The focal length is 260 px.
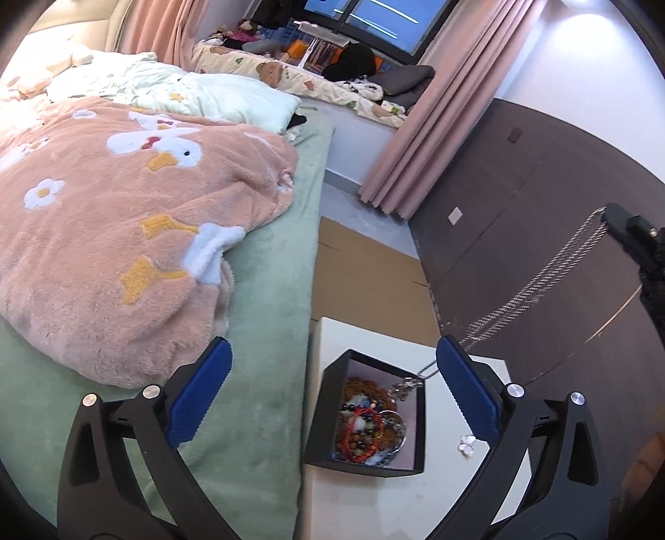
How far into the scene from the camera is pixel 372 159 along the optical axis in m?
1.639

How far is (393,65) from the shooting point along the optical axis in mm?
1833

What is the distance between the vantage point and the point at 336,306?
1005 mm

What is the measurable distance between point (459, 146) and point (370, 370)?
5.484ft

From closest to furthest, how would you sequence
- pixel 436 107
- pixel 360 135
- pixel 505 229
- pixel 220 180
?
pixel 220 180, pixel 505 229, pixel 436 107, pixel 360 135

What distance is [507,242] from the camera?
3.122 feet

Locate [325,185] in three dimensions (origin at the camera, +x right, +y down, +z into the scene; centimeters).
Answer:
(-5.0, -56.3, 173.2)

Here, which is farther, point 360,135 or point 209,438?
point 360,135

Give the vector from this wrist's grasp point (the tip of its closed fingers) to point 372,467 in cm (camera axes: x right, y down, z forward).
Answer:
(3.4, 13.7, 3.6)

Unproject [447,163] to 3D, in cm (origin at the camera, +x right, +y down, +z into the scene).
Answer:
(76.4, -68.6, 149.6)

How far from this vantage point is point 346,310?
1.010 meters

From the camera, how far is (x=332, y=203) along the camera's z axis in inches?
62.23

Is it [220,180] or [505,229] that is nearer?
[220,180]

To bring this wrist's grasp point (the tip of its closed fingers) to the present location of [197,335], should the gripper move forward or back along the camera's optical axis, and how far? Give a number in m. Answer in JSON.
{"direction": "forward", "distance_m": 0.078}

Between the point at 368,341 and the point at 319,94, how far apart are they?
1554 mm

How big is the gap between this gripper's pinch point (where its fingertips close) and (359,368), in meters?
0.158

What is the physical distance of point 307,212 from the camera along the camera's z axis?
0.529m

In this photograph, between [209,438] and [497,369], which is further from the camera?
[497,369]

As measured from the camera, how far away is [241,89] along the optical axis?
62.9 cm

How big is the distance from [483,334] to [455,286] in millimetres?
335

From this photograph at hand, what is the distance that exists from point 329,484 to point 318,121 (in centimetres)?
136.0

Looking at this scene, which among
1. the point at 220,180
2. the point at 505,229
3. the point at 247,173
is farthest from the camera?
the point at 505,229

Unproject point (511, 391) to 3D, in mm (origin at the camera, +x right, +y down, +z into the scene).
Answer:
(58, 41, 61)

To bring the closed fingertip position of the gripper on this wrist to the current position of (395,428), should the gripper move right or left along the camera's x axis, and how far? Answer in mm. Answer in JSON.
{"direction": "right", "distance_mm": 68}

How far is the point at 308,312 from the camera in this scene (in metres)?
0.347

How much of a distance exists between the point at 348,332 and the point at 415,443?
17.5 centimetres

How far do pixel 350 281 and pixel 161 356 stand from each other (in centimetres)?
99.2
